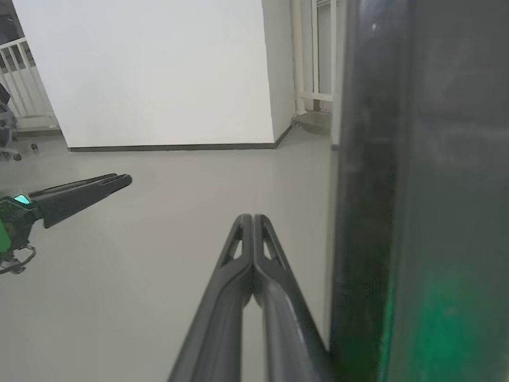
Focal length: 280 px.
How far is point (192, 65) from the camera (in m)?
1.53
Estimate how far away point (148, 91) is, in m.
1.69
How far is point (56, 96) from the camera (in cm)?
192.5
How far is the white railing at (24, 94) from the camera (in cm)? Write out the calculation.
Actual size ≈ 72.0 cm
Endpoints: (5, 43), (37, 127)
Size in pixels = √((37 - 5)² + (127 - 43)²) = 90 px
Distance = focal length × actual size / size in pixels = 280 × 72.0 / 90 = 224.0 cm
